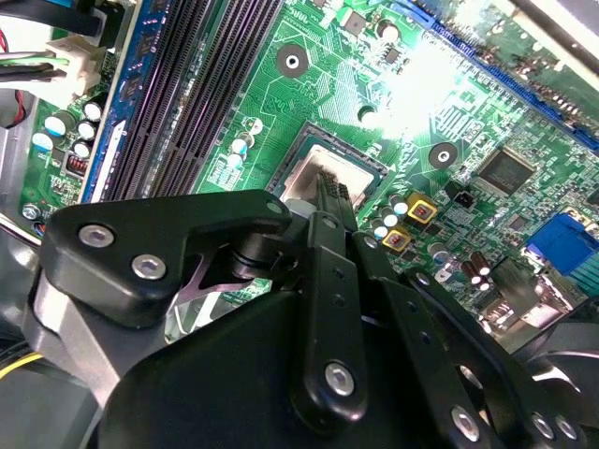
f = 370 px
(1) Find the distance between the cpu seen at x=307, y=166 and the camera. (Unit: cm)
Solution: 15.7 cm
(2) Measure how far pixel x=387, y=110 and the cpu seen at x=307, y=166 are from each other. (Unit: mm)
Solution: 39 mm
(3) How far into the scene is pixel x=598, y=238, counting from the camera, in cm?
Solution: 17.2 cm
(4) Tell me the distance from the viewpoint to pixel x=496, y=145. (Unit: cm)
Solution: 15.8 cm
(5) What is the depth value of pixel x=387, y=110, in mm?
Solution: 149 mm
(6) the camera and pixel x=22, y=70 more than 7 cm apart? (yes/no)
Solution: Yes
